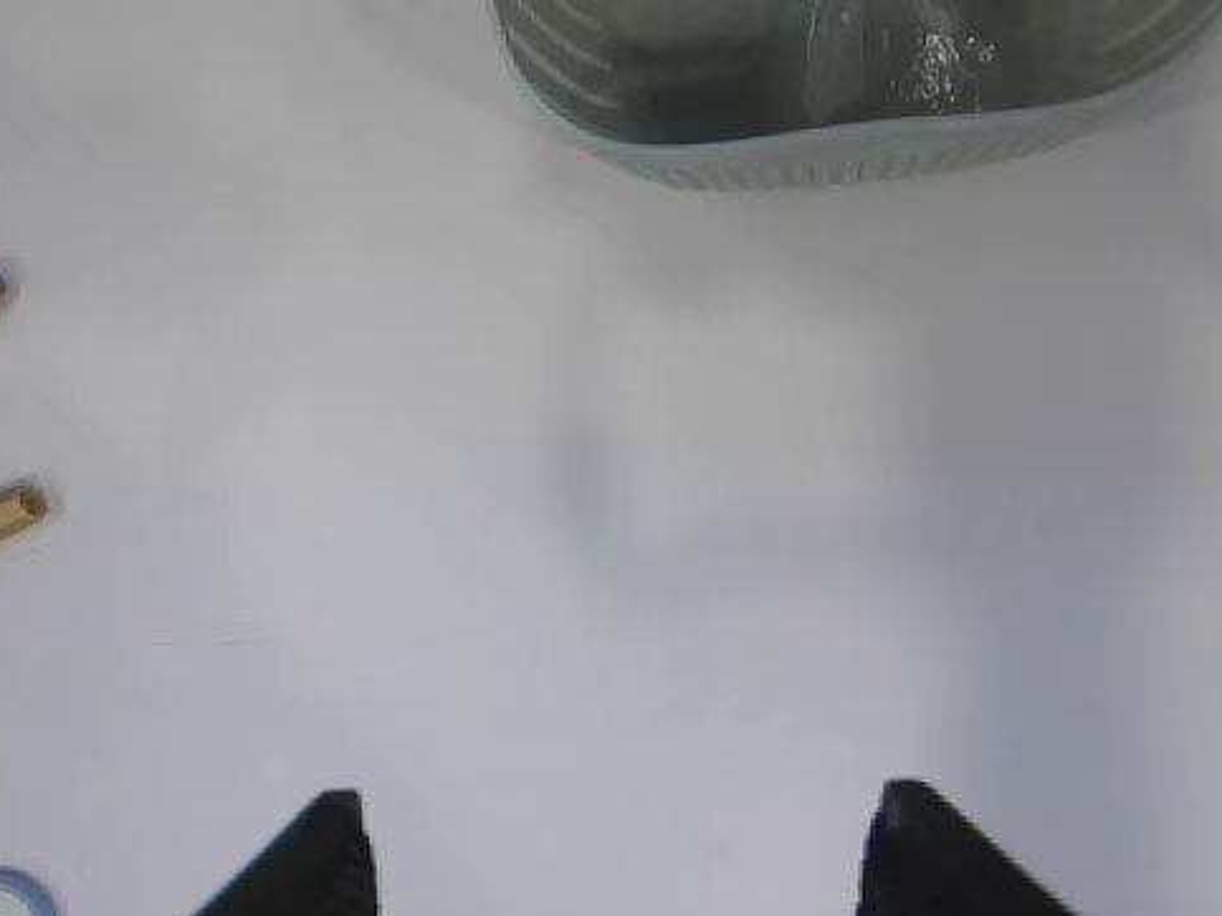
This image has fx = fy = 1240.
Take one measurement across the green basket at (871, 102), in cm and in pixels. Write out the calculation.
True size: about 12.1 cm
Edge pixels: (532, 94), (1132, 94)
Size in the image = 1132 - 532 = 600 px
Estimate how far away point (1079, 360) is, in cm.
32.3
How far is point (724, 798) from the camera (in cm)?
34.6
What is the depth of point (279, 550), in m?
0.363
